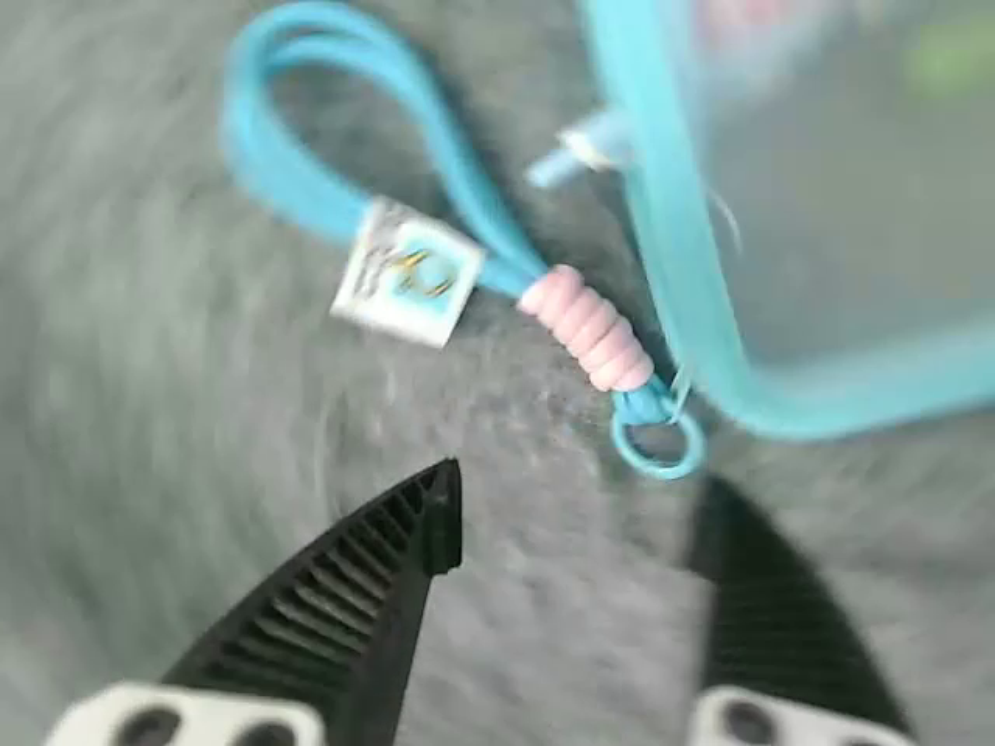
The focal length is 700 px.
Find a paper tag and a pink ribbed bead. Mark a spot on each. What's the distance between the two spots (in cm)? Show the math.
Paper tag: at (412, 271), depth: about 17.7 cm
Pink ribbed bead: at (582, 319), depth: about 17.2 cm
Gap across the image: about 4.4 cm
Depth gap = 17.7 - 17.2 = 0.5 cm
Total distance = sqrt(gap across the image^2 + depth gap^2) = sqrt(4.4^2 + 0.5^2) = 4.4 cm
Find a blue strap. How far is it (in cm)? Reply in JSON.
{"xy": [299, 34], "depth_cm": 18.3}
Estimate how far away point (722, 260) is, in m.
0.17
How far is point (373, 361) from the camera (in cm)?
19.3
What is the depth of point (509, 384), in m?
0.19
